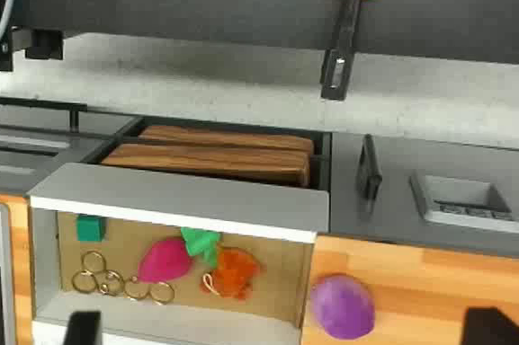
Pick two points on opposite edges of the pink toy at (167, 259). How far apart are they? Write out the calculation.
Actual size ≈ 6.6 cm
Edge pixels: (139, 268), (187, 254)
Apparent size = √((187 - 139)² + (268 - 254)²) = 50 px
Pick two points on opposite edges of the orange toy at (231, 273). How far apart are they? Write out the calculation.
Actual size ≈ 6.5 cm
Edge pixels: (220, 295), (243, 250)
Apparent size = √((243 - 220)² + (295 - 250)²) = 51 px
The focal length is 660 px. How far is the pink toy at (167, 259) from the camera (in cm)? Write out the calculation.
Depth = focal length × actual size / apparent size = 660 × 6.6 / 50 = 87.1 cm
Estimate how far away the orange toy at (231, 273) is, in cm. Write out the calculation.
Depth = focal length × actual size / apparent size = 660 × 6.5 / 51 = 84.1 cm
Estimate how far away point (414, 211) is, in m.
0.777
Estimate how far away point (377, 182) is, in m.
0.804
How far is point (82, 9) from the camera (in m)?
0.523
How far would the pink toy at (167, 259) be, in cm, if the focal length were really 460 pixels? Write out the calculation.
Depth = focal length × actual size / apparent size = 460 × 6.6 / 50 = 60.7 cm
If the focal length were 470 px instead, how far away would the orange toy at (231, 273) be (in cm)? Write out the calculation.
Depth = focal length × actual size / apparent size = 470 × 6.5 / 51 = 59.9 cm
